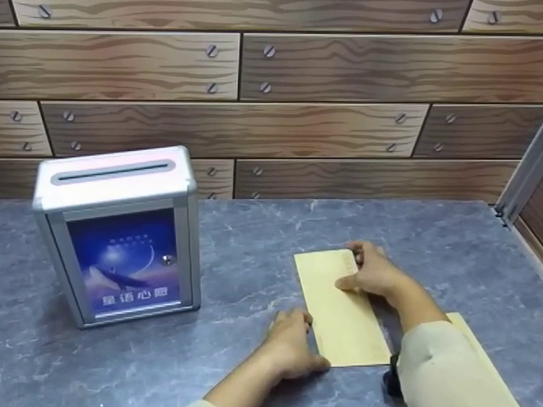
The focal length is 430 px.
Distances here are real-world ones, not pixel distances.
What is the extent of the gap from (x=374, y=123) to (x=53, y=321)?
662 mm

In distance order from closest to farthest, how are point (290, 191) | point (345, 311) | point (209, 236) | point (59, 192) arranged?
point (59, 192) → point (345, 311) → point (209, 236) → point (290, 191)

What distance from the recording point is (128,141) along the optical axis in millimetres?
783

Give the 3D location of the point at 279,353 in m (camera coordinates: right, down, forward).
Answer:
(0.010, 0.192, 0.558)

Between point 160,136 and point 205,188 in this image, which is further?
point 205,188

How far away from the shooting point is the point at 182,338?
0.66 metres

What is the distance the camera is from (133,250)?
56.8cm

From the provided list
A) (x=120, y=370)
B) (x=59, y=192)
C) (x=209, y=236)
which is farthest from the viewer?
(x=209, y=236)

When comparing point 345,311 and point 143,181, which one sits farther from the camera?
point 345,311

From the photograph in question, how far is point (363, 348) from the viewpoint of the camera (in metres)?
0.69

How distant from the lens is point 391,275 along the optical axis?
682 mm

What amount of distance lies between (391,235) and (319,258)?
0.558ft

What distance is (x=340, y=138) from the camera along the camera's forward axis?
2.746 feet

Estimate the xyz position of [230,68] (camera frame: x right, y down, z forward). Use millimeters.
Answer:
(-69, -228, 711)

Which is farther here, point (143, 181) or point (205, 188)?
point (205, 188)

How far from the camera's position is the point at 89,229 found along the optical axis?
52.0 centimetres

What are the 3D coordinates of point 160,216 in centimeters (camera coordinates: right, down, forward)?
(-14.5, 1.7, 54.4)

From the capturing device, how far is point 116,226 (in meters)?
0.53

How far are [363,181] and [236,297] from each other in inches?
14.82

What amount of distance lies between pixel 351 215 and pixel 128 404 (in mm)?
551

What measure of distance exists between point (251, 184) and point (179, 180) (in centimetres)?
37.4

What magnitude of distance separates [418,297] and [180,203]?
0.36 metres

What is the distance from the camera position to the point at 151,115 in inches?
29.50
